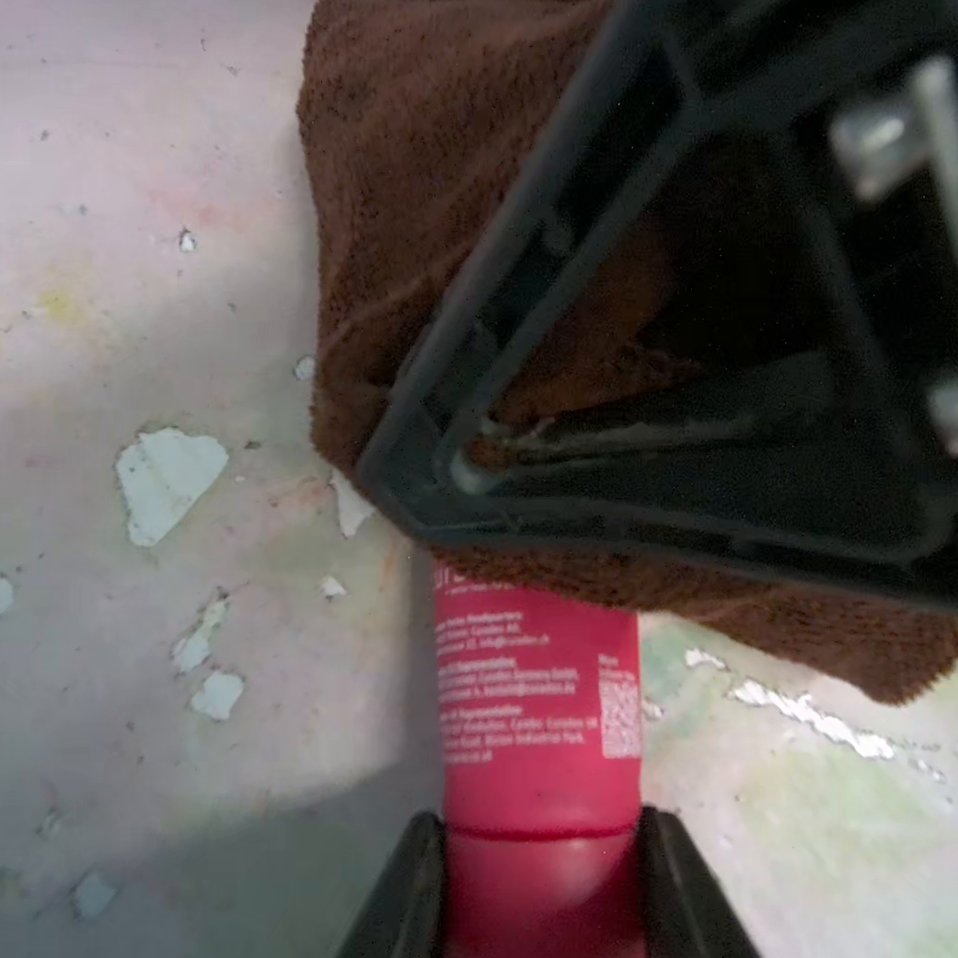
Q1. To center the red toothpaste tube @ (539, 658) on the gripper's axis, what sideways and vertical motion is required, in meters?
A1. left 0.001 / up 0.024

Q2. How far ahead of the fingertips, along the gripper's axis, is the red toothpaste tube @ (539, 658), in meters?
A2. 0.006

